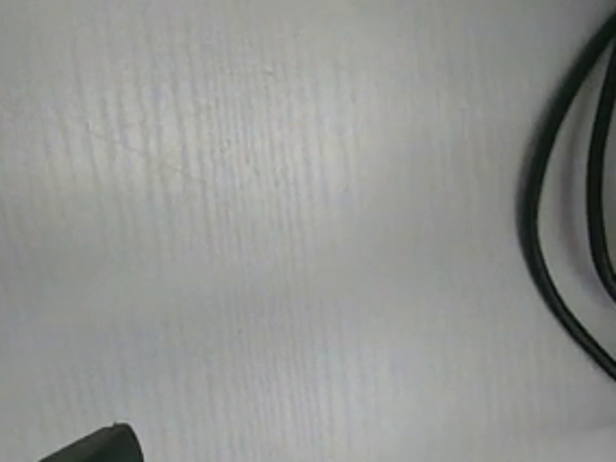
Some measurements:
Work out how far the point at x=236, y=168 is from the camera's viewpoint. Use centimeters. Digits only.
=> 24.6
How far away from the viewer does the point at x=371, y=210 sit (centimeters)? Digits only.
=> 26.1
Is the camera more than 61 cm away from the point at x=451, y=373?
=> no
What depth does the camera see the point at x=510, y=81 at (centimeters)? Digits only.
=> 27.2
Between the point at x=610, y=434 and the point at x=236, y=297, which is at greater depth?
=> point at x=610, y=434
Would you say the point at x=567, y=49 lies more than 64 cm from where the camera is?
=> no
